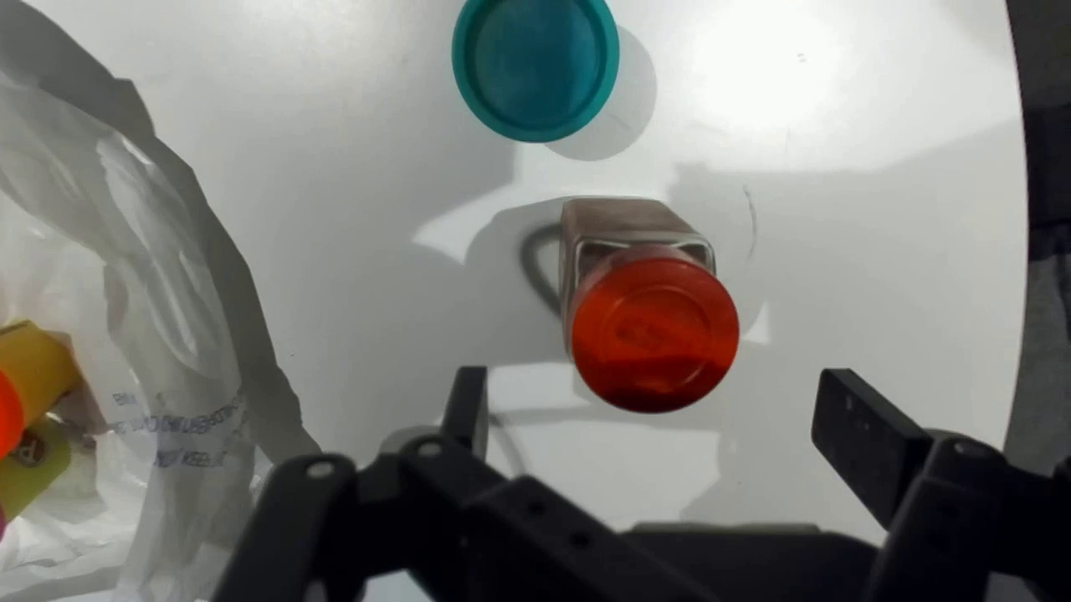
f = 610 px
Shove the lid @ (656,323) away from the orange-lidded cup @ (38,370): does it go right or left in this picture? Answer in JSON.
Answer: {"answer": "right"}
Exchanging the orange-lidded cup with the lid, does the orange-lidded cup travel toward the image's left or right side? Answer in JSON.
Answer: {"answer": "right"}
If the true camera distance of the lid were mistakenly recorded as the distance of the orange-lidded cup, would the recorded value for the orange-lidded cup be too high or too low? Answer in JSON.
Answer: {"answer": "too low"}
